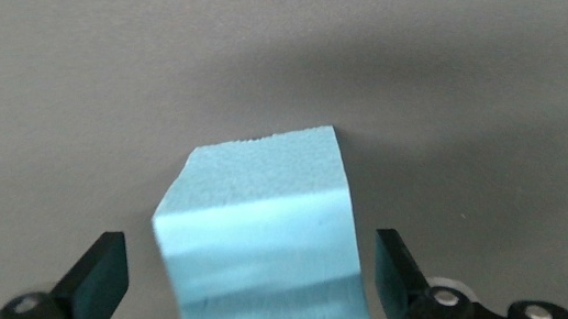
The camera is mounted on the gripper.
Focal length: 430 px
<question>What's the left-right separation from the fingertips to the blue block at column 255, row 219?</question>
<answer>0.4 cm to the right, roughly.</answer>
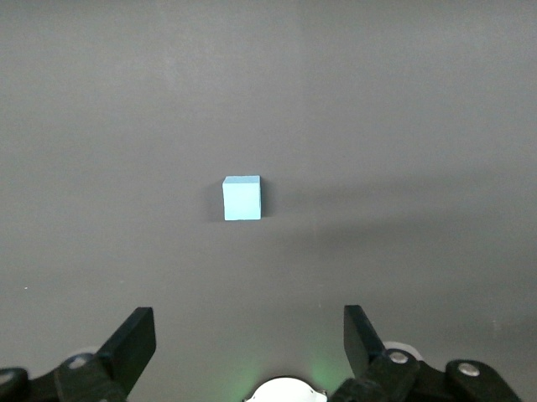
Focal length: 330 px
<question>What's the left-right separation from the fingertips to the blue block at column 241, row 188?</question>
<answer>3.8 cm to the left, roughly.</answer>
